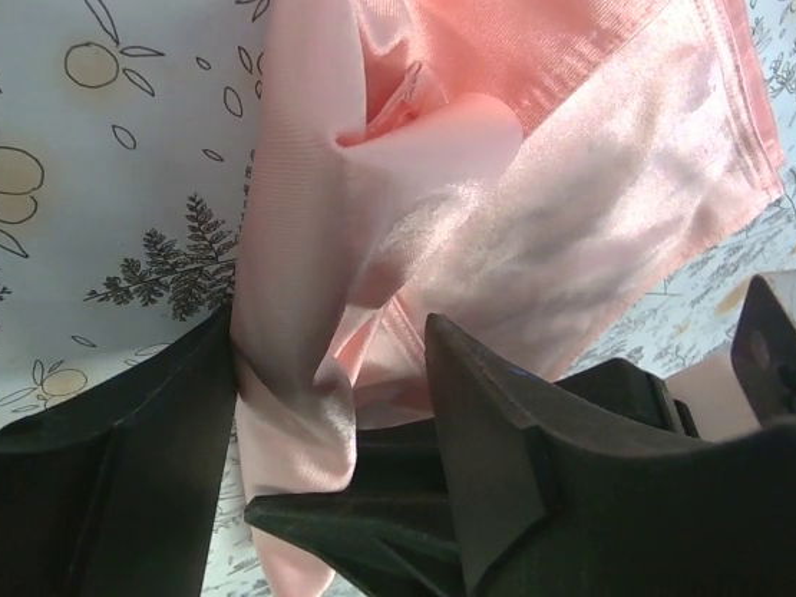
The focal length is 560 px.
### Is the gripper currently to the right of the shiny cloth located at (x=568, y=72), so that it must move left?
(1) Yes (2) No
(2)

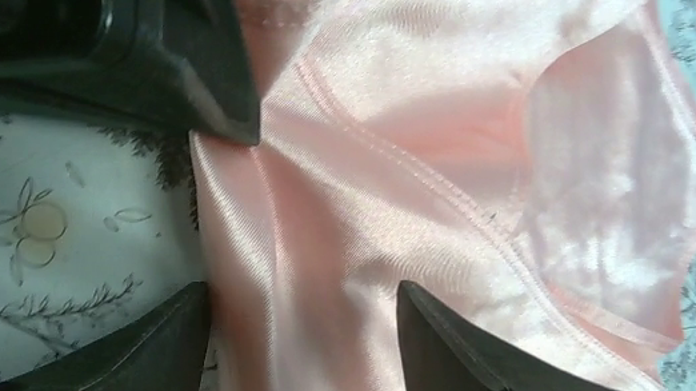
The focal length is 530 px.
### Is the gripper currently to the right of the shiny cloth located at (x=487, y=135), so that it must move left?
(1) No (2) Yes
(1)

